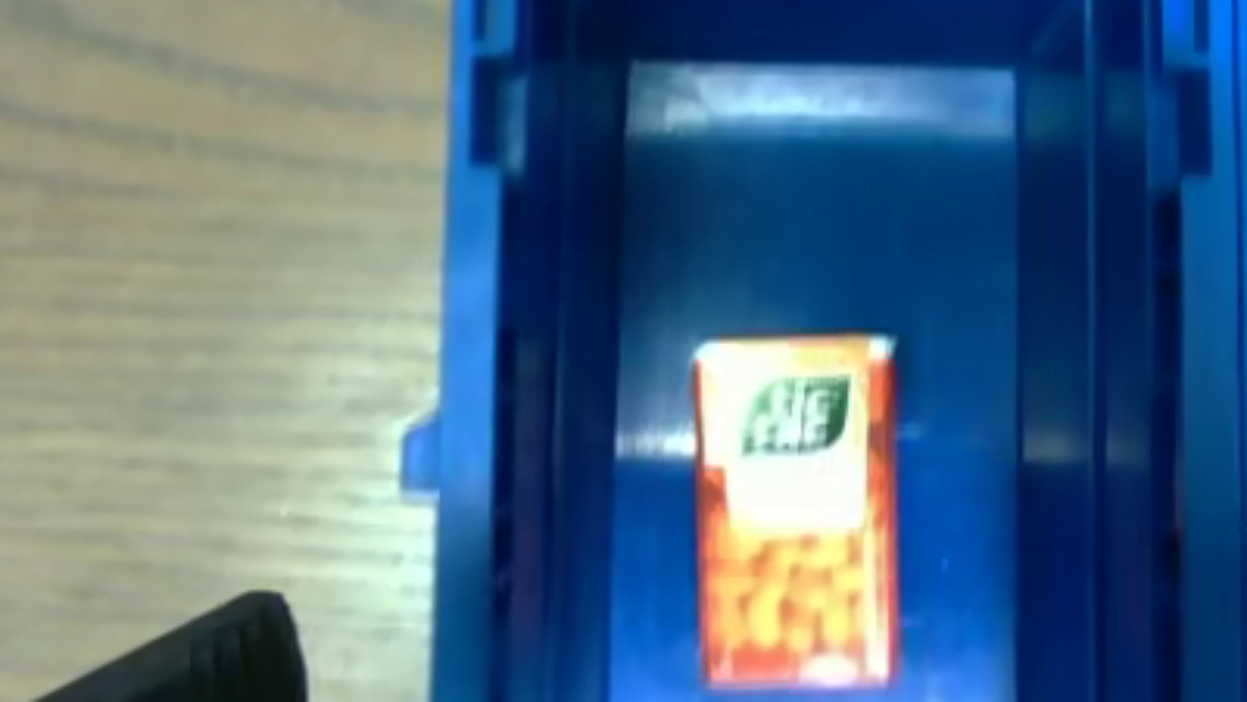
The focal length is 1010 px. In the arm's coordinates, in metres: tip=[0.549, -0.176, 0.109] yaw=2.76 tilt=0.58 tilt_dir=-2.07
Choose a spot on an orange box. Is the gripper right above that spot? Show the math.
Orange box: at (793, 394)
Spot straight below the gripper: (762, 564)
Error right in the picture ≈ 0.004 m
Error up in the picture ≈ 0.027 m
Picture right, in the arm's axes = (cos(yaw), sin(yaw)) = (cos(2.76), sin(2.76)) = (-0.928, 0.372)
Picture up, in the arm's axes = (-sin(yaw), cos(yaw)) = (-0.372, -0.928)
Move = error right × picture right + error up × picture up = 0.004 × (-0.928, 0.372) + 0.027 × (-0.372, -0.928) = (-0.014, -0.024) m
New position = tip + move = (0.549, -0.176) + (-0.014, -0.024) = (0.535, -0.200) m
Length of the move = √((-0.014)² + (-0.024)²) = 0.028 m
Lined up (within 0.02 m)? 0.028 ≥ 0.02, so no
